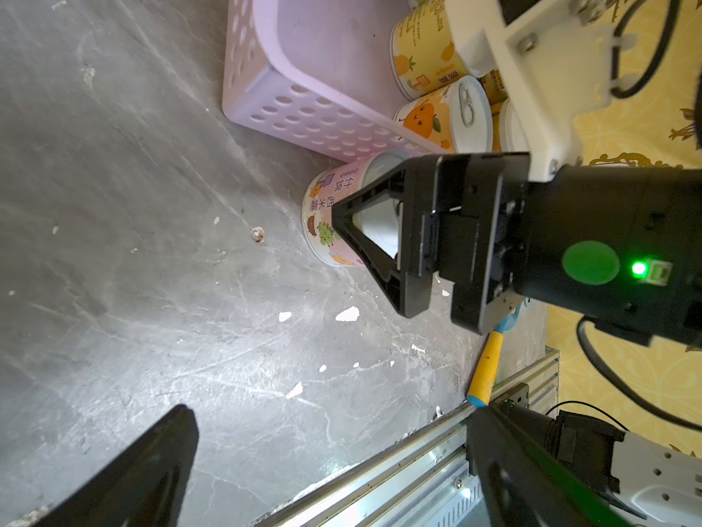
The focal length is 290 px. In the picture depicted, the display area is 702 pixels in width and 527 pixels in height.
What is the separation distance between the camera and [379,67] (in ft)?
0.892

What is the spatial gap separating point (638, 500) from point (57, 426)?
1.581 ft

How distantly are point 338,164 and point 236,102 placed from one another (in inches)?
3.95

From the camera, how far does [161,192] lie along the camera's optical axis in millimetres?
156

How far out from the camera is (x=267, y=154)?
7.81 inches

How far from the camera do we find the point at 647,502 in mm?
312

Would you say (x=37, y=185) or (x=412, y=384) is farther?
(x=412, y=384)

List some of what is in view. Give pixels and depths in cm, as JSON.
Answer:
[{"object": "lavender basket", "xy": [293, 123], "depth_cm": 16.9}, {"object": "pink can", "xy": [323, 214], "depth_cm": 19.9}]

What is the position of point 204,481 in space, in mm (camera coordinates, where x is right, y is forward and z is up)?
(-91, 179, -127)

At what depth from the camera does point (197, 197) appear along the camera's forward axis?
0.169 metres

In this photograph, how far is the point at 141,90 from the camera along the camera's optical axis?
0.147m

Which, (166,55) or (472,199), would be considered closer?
(472,199)

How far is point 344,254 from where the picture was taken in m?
0.204

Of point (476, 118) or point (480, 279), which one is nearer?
point (480, 279)

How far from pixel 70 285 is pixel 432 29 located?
0.305m

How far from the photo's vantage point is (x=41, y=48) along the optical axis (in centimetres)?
12.0

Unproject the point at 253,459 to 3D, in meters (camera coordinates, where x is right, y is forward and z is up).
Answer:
(-0.068, 0.201, -0.126)

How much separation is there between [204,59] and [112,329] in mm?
153
